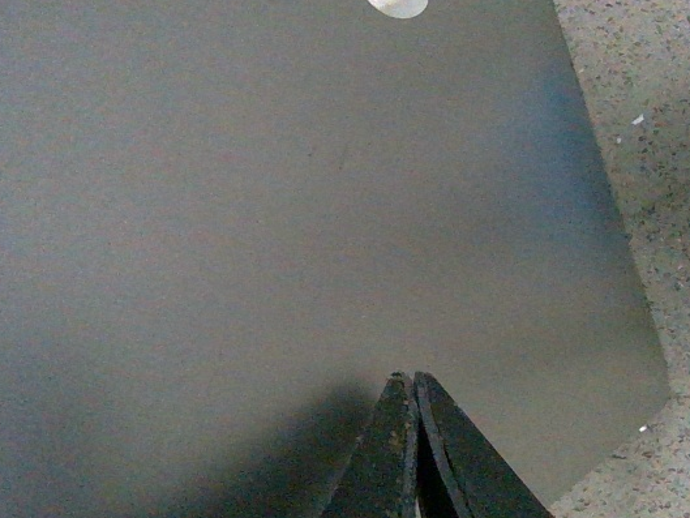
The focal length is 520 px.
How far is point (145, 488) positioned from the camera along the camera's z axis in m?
0.081

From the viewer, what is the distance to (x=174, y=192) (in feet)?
0.303

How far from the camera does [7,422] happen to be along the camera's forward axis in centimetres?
7.3

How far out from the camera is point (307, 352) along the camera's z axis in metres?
0.101

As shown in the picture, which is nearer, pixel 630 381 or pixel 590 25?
pixel 630 381

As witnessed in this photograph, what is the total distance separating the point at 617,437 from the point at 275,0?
178 mm

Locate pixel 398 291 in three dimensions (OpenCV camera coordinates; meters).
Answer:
(0.012, 0.007, 0.116)

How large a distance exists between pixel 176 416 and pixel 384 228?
5.8cm

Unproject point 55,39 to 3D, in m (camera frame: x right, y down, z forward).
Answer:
(-0.048, -0.036, 0.086)

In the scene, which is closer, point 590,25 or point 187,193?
point 187,193

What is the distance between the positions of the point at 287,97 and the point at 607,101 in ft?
0.562

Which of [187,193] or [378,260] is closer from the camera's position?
[187,193]

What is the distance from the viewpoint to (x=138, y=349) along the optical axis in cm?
8.4

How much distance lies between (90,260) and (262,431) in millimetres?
41

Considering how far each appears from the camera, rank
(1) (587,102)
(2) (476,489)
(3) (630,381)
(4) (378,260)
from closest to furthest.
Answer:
1. (2) (476,489)
2. (4) (378,260)
3. (3) (630,381)
4. (1) (587,102)

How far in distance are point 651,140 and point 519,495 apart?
204mm

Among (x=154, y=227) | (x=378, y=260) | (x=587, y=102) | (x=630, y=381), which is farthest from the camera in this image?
(x=587, y=102)

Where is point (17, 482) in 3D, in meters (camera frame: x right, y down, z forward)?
(-0.046, 0.031, 0.072)

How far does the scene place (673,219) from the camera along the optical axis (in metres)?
0.215

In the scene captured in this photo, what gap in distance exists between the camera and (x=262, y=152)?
10.3 centimetres

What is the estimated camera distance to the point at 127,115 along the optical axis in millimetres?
91

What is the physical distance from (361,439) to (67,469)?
4.4cm

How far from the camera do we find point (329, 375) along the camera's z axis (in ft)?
0.337
